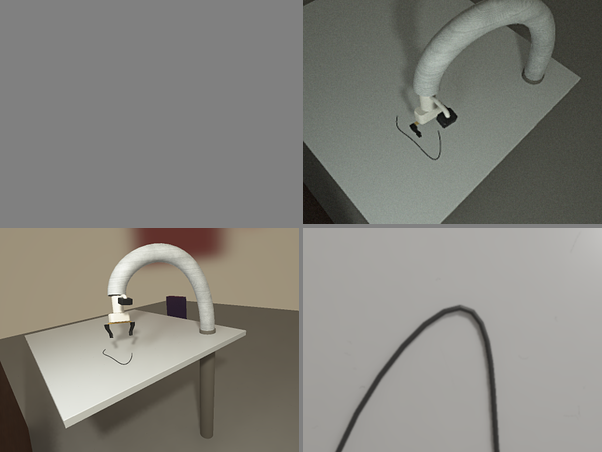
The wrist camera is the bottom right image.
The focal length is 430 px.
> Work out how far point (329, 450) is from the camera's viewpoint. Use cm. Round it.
24
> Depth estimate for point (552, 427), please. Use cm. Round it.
26
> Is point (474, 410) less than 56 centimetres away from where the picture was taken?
Yes.
